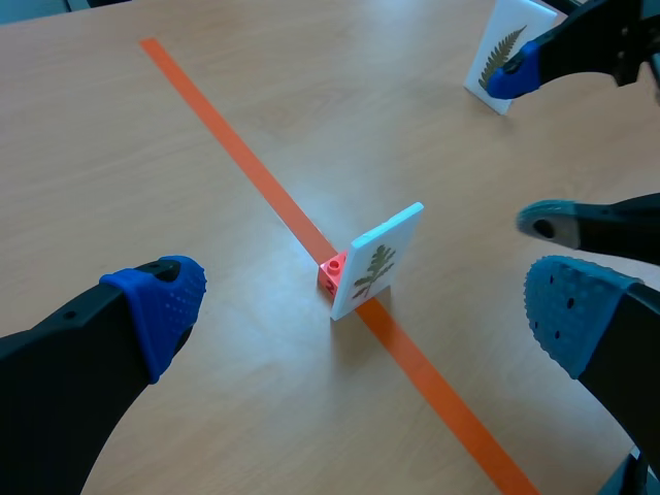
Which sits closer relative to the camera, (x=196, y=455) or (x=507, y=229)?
(x=196, y=455)

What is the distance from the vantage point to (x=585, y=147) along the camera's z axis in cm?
42.0

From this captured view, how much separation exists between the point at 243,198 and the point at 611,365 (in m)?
0.300

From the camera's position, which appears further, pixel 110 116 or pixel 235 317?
pixel 110 116

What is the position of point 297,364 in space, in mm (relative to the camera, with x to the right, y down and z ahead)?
(-24, 74, 274)

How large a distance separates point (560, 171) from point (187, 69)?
396mm

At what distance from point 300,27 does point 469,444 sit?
0.474m

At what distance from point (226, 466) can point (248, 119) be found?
301 mm

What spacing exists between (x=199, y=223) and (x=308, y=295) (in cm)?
10.8

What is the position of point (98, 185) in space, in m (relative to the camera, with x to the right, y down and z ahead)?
(-0.196, -0.058, 0.335)

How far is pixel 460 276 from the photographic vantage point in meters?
0.323

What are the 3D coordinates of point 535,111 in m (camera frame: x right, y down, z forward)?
(0.223, -0.159, 0.445)

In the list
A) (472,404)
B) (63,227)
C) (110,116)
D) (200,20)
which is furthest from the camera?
(200,20)

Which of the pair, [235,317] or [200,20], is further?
[200,20]

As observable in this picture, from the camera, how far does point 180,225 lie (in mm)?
322

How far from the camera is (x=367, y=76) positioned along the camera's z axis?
0.447 m

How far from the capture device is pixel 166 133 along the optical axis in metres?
0.373

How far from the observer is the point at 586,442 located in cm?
26.5

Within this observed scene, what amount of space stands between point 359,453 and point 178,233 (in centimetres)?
20.8

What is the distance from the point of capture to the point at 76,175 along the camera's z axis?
338 millimetres

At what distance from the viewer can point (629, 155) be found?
0.422 meters

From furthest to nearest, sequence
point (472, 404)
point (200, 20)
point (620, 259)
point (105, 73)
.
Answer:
point (200, 20), point (105, 73), point (620, 259), point (472, 404)

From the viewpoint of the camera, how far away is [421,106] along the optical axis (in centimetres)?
42.9
